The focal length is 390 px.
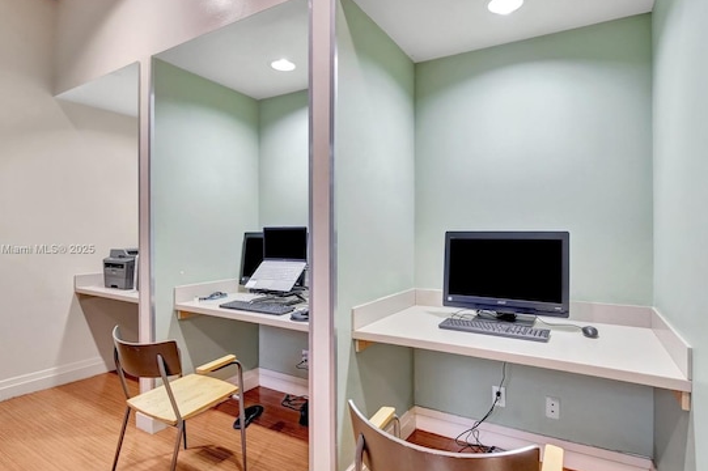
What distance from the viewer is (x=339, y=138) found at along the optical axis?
1800mm

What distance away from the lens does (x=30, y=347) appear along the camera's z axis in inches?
121

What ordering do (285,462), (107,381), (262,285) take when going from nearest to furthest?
(285,462), (262,285), (107,381)

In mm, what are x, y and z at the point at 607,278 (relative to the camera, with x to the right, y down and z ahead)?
(1320, 224, 2072)

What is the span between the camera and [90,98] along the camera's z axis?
334 cm

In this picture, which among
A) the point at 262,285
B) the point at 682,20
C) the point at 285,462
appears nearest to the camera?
the point at 682,20

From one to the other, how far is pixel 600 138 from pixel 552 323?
1.00 meters

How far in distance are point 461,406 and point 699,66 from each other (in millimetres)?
1970

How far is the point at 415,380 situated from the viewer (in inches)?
99.8

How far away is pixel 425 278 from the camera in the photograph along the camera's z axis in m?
2.56

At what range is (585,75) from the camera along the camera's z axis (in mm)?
2142

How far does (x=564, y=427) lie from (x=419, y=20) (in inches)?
90.1

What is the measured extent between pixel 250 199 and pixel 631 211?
2.56 metres

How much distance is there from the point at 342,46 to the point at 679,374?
1822mm

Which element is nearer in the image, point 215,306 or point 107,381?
point 215,306

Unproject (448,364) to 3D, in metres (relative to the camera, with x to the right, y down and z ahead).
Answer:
(0.58, 0.80, 2.43)

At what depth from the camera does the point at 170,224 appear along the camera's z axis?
2.56m

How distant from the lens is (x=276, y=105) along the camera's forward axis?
3.21 m

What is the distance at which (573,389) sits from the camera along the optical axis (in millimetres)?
2095

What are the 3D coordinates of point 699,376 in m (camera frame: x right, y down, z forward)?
(1.03, 0.42, 1.19)

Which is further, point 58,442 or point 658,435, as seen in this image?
point 58,442

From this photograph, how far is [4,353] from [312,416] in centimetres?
272

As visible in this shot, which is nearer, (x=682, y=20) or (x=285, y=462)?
(x=682, y=20)
